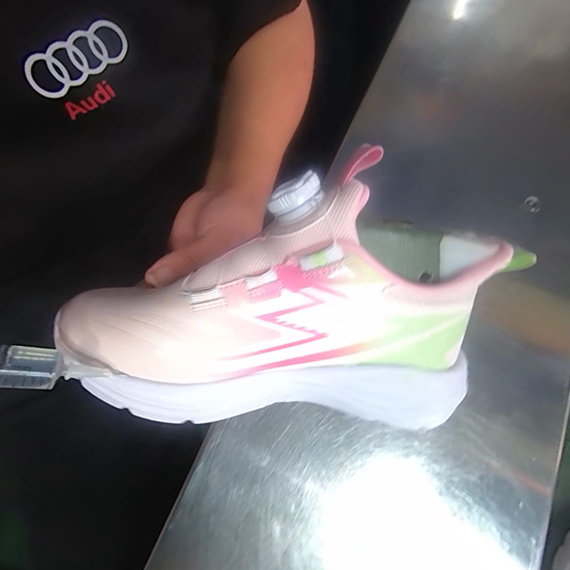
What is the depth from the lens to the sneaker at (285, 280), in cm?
18.3
